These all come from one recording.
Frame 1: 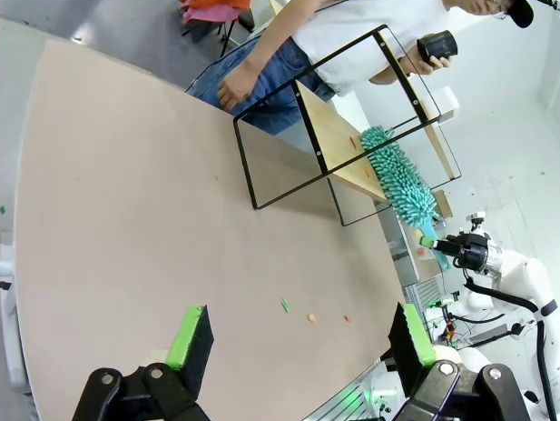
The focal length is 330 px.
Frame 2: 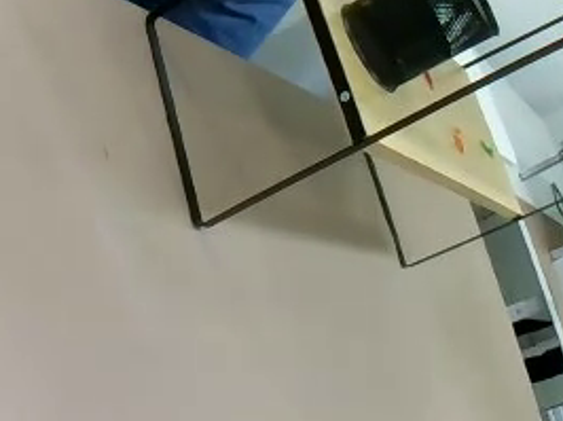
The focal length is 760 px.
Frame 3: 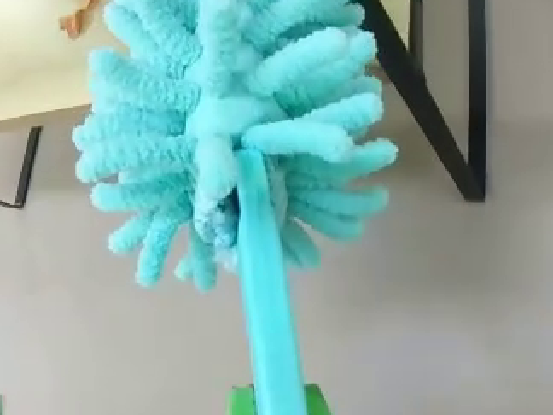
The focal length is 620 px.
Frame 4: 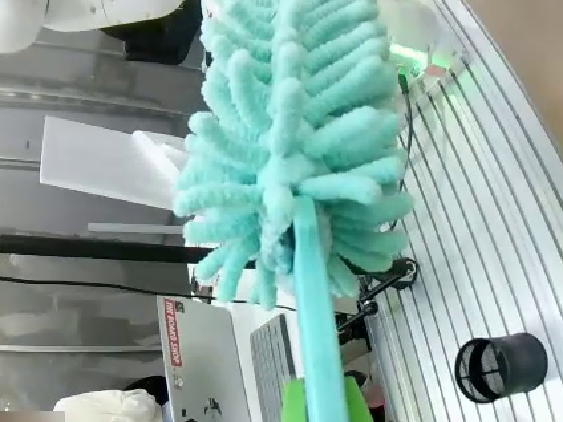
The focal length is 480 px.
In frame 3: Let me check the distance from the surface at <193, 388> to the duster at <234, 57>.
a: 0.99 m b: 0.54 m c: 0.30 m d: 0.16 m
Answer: c
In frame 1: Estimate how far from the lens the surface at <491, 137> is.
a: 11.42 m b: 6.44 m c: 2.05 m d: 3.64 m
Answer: d
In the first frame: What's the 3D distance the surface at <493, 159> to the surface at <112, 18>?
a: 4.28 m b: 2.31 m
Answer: a
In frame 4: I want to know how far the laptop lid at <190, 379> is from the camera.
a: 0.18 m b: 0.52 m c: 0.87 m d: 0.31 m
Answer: c
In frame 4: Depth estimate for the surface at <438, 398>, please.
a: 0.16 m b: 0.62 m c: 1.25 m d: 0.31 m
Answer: b
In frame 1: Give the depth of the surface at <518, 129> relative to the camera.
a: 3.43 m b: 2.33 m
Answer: a
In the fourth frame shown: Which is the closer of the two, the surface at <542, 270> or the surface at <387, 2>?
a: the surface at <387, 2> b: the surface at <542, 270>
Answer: b
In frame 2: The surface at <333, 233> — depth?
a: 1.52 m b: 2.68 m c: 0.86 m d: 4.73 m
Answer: c
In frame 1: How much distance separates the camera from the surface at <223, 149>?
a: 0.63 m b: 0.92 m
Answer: a
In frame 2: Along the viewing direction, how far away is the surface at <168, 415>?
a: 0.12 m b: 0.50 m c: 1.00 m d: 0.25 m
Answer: b
